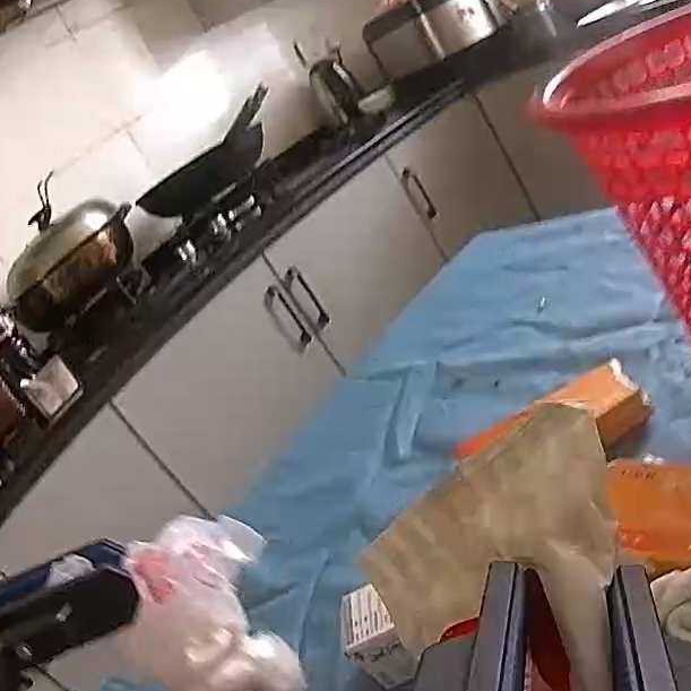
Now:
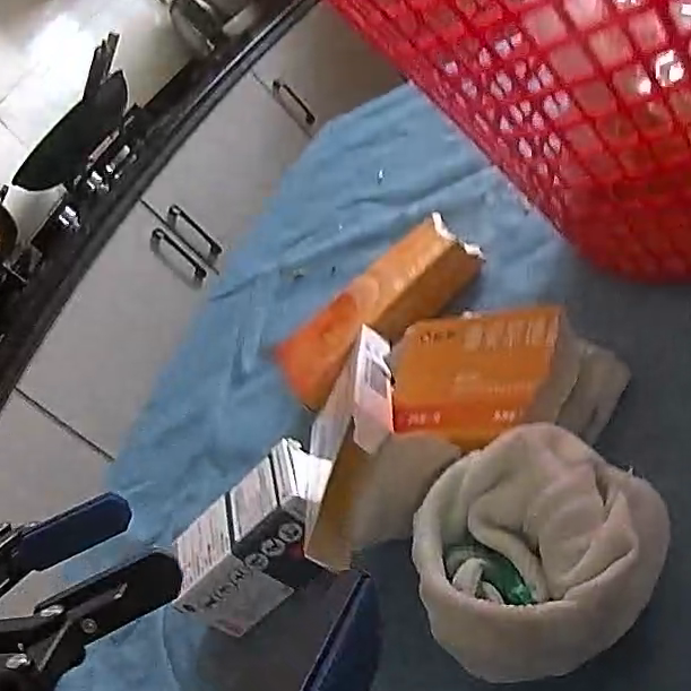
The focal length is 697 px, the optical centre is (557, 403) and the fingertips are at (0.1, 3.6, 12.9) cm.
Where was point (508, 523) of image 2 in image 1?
out of view
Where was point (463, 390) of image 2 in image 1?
[661, 522]
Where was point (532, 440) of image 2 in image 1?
out of view
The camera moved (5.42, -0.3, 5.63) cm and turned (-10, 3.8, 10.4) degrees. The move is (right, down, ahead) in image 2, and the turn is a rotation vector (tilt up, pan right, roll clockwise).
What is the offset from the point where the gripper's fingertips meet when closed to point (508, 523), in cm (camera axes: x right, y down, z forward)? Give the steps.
In image 1: out of view, so can't triangulate
Estimated depth ≈ 16.7 cm
Right of the camera = (x − centre x) × depth ÷ focal length = (508 − 557) × 16.7 ÷ 697 = -1.2 cm
Down from the camera = (y − centre y) × depth ÷ focal length = (523 − 403) × 16.7 ÷ 697 = 2.9 cm
From the fingertips = (right, down, depth) − fingertips = (-1.2, 2.9, 16.7) − (0.1, 3.6, 12.9) = (-1.3, -0.7, 3.8) cm
Between the fingers? no
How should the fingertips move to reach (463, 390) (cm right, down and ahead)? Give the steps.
In image 1: (661, 522)
Lens distortion: small
Without the rotation = (661, 522) rotated by (10, -3.8, -10.4) degrees = (622, 383)
Parallax in x = 622 − 463 = 159 px
Pixels from centre = 622 − 557 = 65 px
Depth = (focal length × move right − pixels from centre × move ahead) ÷ parallax = (697 × 5.42 − 65 × 5.63) ÷ 159 = (3777.74 − 365.95) ÷ 159 = 3411.79 ÷ 159 = 21.5 cm
Right of the camera = (x − centre x) × depth ÷ focal length = (463 − 557) × 21.5 ÷ 697 = -2.9 cm
Down from the camera = (y − centre y) × depth ÷ focal length = (390 − 403) × 21.5 ÷ 697 = -0.4 cm
From the fingertips = (right, down, depth) − fingertips = (-2.9, -0.4, 21.5) − (0.1, 3.6, 12.9) = (-3.0, -4.0, 8.6) cm
Between the fingers? no
